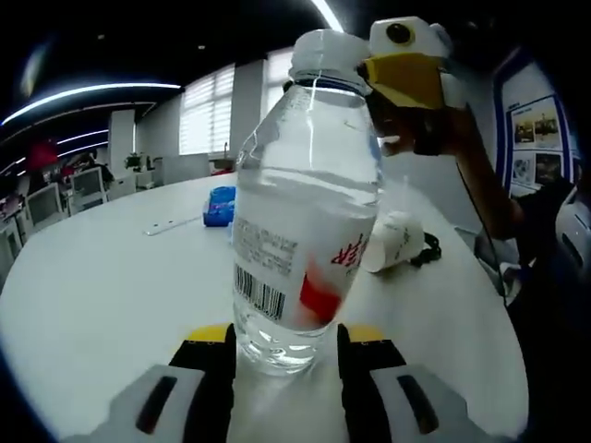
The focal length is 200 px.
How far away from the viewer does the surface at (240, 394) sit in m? Roughly 0.09 metres.
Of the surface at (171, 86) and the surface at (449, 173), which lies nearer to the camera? The surface at (449, 173).
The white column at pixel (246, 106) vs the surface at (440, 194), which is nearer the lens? The surface at (440, 194).
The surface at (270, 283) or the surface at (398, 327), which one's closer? The surface at (270, 283).
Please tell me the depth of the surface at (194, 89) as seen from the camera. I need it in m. Roughly 2.95 metres.
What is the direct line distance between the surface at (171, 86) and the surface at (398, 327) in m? Roughly 4.99 metres.
